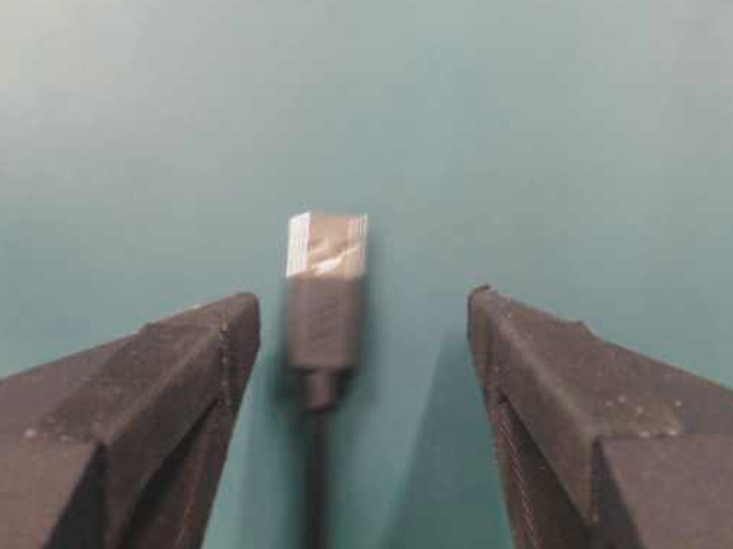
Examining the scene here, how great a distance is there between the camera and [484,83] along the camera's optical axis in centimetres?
17.4

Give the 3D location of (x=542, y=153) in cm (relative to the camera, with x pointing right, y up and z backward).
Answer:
(3.2, 2.2, -17.1)

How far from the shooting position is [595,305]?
16.8 centimetres

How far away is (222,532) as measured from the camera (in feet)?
0.517

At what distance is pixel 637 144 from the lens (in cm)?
17.4

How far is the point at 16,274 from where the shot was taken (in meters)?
0.158

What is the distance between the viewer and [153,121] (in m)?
0.163

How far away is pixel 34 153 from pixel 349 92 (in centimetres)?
5.5

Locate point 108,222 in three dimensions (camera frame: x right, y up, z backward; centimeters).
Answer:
(-4.4, 0.9, -16.0)

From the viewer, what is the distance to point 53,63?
163mm

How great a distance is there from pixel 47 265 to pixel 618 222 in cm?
10.0

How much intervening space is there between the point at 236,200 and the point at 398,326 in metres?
0.035

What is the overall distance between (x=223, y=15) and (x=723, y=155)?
0.094 metres

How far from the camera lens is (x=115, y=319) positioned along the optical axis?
0.520 ft

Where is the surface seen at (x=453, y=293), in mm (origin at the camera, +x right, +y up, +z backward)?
(15, -3, -165)

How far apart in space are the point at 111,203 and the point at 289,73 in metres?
0.038

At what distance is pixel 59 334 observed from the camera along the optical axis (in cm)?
15.8

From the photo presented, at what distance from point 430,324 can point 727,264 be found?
5.6 centimetres
